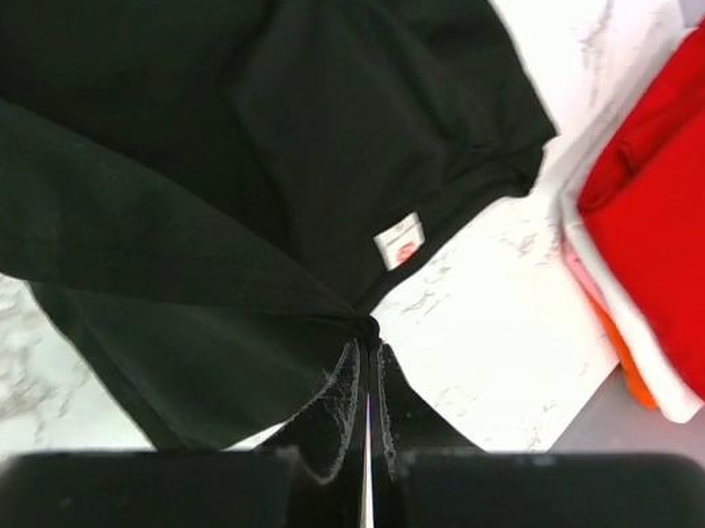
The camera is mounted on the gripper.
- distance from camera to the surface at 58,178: 21.8 cm.
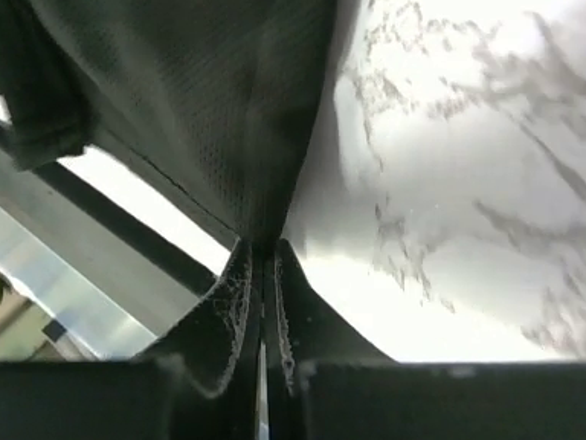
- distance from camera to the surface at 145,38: 12.3 cm.
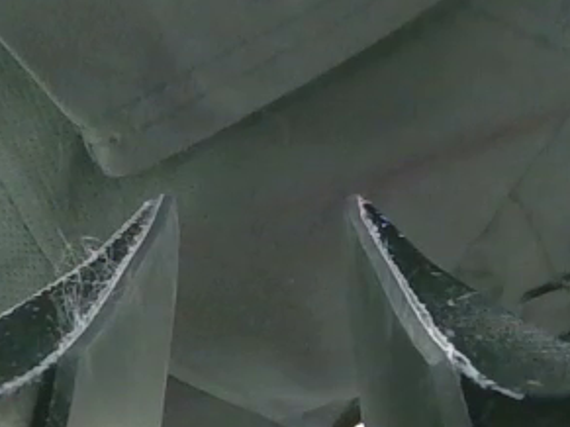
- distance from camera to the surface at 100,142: 18.8 cm.
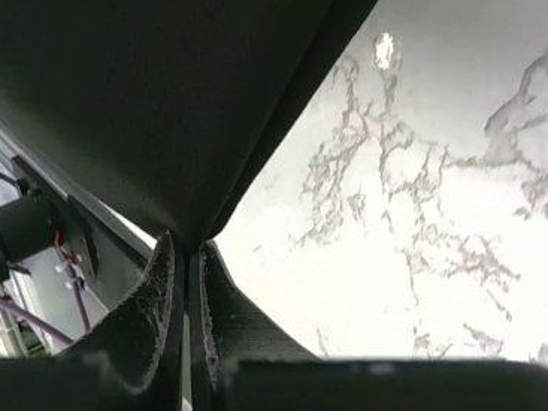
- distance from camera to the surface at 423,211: 20.7 cm.
